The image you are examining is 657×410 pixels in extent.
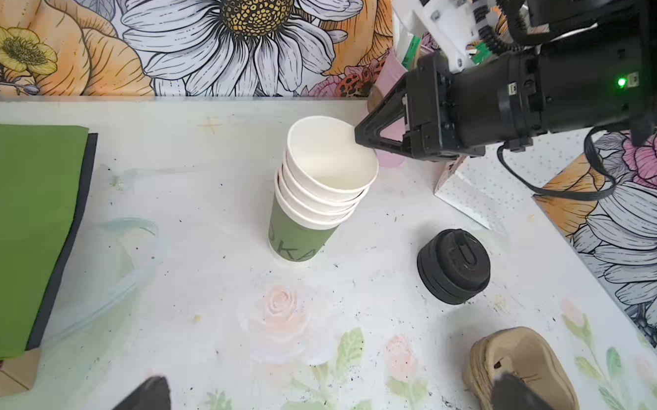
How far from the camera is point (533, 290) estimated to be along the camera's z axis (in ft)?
1.716

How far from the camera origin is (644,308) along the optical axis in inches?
23.83

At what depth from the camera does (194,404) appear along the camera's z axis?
0.298m

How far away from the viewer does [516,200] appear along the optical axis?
1.681 feet

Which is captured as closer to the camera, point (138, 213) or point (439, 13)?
point (439, 13)

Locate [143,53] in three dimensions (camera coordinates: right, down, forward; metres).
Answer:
(-0.254, -0.194, 0.461)

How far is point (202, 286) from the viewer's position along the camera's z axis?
0.358 metres

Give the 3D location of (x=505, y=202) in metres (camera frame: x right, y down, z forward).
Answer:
(0.281, -0.004, 0.522)

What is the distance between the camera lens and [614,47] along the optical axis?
0.182 meters

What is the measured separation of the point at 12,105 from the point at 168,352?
34.3 cm

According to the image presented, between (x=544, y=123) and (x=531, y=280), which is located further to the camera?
(x=531, y=280)

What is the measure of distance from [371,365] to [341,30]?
1.575 ft

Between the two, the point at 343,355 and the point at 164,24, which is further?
the point at 164,24

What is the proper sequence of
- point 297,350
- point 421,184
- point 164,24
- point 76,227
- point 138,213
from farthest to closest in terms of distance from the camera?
point 421,184 > point 164,24 > point 138,213 > point 297,350 > point 76,227

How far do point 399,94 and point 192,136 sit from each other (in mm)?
316

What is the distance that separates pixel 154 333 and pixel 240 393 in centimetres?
9.7

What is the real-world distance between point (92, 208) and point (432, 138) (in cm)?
35.9

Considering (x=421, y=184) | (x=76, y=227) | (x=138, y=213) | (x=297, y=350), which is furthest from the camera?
(x=421, y=184)

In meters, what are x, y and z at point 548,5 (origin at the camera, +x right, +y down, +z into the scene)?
(0.124, -0.105, 0.186)

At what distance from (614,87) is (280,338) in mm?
334

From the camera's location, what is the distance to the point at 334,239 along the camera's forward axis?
449 mm

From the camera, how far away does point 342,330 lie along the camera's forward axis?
0.381m

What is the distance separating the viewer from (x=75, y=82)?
0.455 m
